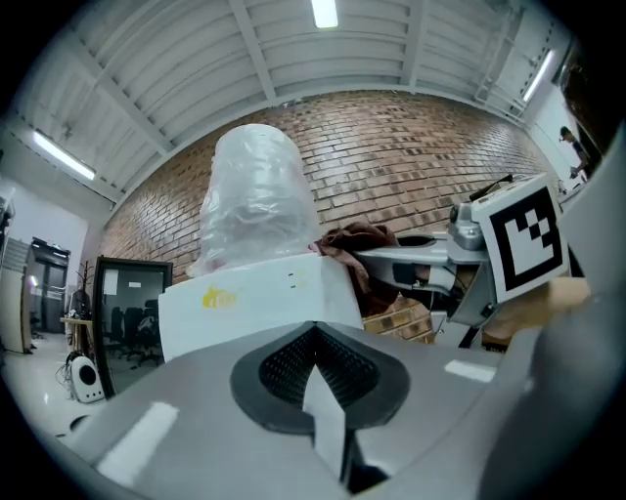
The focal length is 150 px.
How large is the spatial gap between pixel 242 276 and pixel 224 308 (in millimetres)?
42

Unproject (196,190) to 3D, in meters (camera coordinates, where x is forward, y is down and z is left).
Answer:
(0.829, -0.398, 0.792)

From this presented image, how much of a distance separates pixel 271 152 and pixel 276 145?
0.041 m

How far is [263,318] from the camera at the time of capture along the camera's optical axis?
0.138 m

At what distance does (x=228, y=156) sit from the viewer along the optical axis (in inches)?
10.76

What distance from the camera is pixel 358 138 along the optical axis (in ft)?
2.486

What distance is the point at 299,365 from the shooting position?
0.082 m

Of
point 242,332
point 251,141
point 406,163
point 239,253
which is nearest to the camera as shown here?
point 242,332

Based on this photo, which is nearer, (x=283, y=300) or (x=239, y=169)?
(x=283, y=300)

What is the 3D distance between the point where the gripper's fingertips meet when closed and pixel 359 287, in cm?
6.3

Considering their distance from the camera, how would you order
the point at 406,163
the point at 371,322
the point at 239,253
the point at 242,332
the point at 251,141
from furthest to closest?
the point at 406,163 > the point at 371,322 > the point at 251,141 > the point at 239,253 > the point at 242,332

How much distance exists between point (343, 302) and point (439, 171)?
0.977 metres

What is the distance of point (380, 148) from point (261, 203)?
0.835 metres

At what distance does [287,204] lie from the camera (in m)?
0.264

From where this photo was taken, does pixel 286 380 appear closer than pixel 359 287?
Yes

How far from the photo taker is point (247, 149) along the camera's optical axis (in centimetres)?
27.7

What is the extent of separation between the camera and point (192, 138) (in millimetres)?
1155

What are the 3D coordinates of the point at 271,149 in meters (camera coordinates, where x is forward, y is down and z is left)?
(0.301, -0.231, 0.093)

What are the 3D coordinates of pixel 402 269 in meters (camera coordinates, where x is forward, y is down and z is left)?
(0.118, 0.018, -0.080)

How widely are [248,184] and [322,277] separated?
0.722 feet

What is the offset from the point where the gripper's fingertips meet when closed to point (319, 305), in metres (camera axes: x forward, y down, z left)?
(0.027, 0.001, 0.001)

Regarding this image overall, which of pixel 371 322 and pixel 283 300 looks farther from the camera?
pixel 371 322

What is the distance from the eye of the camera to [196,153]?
1.003 meters

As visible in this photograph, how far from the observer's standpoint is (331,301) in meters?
0.137

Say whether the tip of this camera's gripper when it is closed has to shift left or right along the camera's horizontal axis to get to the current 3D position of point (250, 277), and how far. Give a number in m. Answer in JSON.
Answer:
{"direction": "left", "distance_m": 0.074}

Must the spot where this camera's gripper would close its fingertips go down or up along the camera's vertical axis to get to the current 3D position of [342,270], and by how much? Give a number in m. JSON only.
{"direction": "up", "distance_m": 0.031}

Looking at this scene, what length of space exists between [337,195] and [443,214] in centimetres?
52.2
